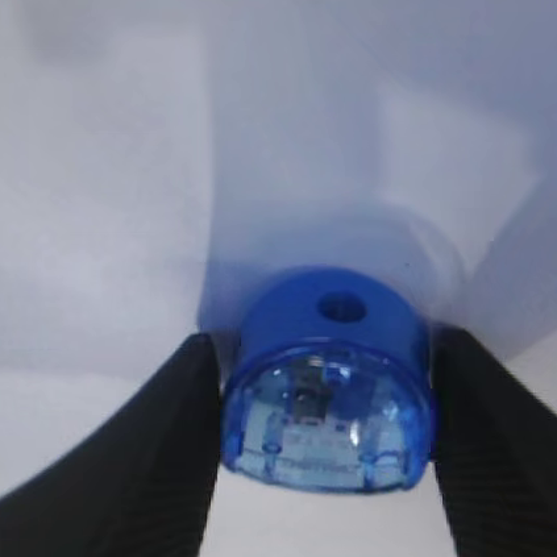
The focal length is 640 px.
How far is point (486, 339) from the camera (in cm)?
11.8
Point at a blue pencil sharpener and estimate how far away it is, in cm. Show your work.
Position in the image: (328, 391)
Edge pixels: (325, 491), (334, 269)
Size in the image = √((334 - 325)² + (491 - 269)²) = 222 px
True size ≈ 3.8 cm
Distance = focal length · true size / size in the image = 640 · 3.8 / 222 = 11.0 cm
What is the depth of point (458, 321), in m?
0.116
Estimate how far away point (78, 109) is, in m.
0.097
